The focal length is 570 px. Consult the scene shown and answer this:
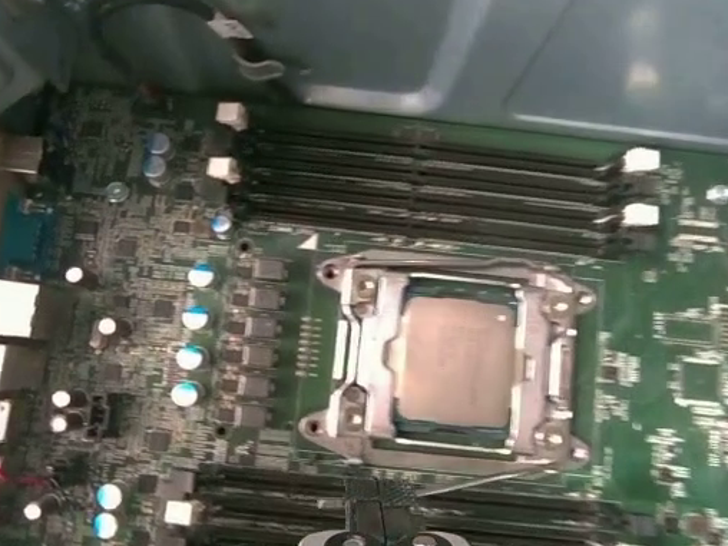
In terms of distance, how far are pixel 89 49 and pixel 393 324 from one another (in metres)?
0.140

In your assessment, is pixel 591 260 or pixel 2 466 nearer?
pixel 2 466

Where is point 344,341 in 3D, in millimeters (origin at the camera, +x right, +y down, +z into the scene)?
(-7, 25, 203)

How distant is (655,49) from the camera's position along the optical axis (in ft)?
0.560

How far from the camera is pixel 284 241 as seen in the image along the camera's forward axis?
0.695 ft

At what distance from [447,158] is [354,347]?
0.081 metres

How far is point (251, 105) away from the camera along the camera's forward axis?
21.7 centimetres

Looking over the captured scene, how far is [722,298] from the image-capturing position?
21.9 cm

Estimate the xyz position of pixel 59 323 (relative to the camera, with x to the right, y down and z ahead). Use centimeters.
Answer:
(-10.6, 1.8, 19.3)

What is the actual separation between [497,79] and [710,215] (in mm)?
104

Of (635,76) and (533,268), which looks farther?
(533,268)

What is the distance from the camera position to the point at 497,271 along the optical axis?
0.214 m

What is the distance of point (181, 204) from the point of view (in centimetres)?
21.2

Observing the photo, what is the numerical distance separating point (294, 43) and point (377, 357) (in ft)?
0.362

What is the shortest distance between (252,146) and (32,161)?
0.074 m

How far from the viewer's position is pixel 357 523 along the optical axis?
0.132 m

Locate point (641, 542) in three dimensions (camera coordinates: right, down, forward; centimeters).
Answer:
(9.1, 8.9, 18.6)

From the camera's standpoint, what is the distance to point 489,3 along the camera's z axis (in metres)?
0.157

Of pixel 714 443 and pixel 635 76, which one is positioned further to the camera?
pixel 714 443

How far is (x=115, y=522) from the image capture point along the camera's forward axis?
183 millimetres

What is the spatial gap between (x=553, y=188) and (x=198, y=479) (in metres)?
0.166
